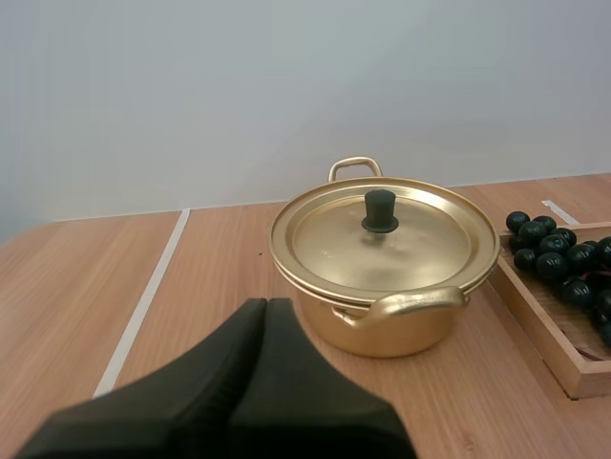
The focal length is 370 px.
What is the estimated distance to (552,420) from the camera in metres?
0.223

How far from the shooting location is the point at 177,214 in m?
0.488

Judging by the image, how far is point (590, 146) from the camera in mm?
480

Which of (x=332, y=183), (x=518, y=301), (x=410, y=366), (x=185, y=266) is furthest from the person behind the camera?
(x=185, y=266)

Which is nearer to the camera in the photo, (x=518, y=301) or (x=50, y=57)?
(x=518, y=301)

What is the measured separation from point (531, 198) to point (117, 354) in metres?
0.476

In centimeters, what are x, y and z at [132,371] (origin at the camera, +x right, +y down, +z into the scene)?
(-13.5, 10.7, 27.6)

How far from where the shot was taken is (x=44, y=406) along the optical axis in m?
0.255

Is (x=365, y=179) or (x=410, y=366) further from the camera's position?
(x=365, y=179)

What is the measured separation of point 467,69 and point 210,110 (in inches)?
11.78

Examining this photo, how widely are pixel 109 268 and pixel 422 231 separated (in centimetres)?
32.3

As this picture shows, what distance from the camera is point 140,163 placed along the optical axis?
18.08 inches

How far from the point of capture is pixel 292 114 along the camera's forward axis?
438 mm

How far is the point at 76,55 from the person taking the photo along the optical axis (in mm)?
391

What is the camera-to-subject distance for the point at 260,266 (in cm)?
37.9

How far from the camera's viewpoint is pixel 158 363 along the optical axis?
0.920ft

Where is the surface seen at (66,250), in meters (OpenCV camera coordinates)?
(-0.288, 0.025, 0.430)

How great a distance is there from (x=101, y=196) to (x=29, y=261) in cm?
11.2

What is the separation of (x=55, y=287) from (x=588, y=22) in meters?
0.629

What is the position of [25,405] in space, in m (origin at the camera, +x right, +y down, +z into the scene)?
(-0.200, 0.124, 0.257)

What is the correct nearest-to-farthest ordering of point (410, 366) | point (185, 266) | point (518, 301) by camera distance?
point (410, 366) < point (518, 301) < point (185, 266)

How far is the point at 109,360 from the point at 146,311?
0.054m

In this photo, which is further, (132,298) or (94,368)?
(132,298)
